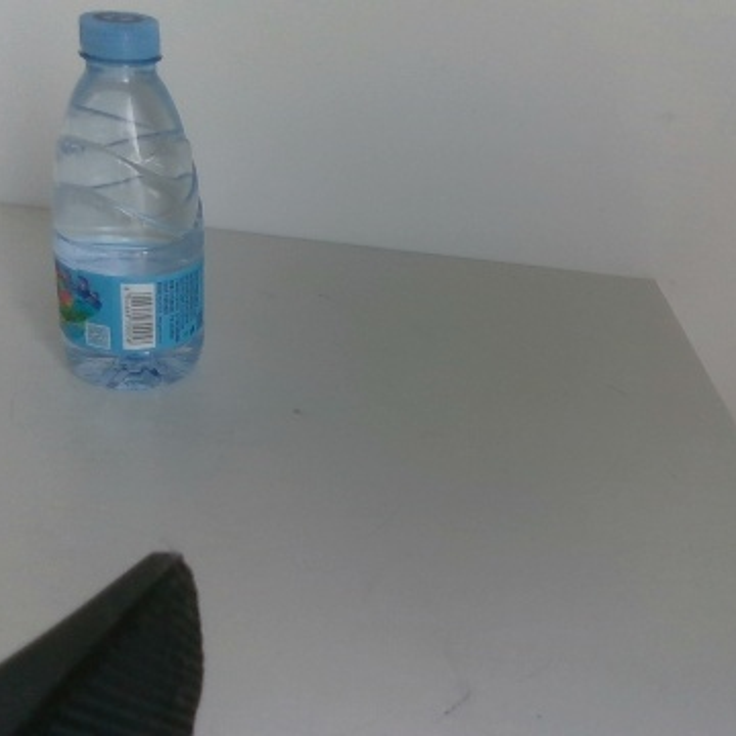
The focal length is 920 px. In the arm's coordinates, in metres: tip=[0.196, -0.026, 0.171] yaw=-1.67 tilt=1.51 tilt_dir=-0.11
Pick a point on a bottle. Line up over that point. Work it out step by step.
Bottle: pixel (127, 203)
Spot straight below the gripper: below the image
Offset right in the image ≈ -0.138 m
Offset up in the image ≈ 0.303 m
Image right, in the arm's axes = (cos(yaw), sin(yaw)) = (cos(-1.67), sin(-1.67)) = (-0.099, -0.995)
Image up, in the arm's axes = (-sin(yaw), cos(yaw)) = (0.995, -0.099)
Move = offset right × image right + offset up × image up = -0.138 × (-0.099, -0.995) + 0.303 × (0.995, -0.099) = (0.315, 0.107) m
Target = tip + move = (0.196, -0.026) + (0.315, 0.107) = (0.511, 0.081) m
Length of the move = √(0.315² + 0.107²) = 0.333 m
Lined up already (within 0.02 m)? 0.333 ≥ 0.02, so no
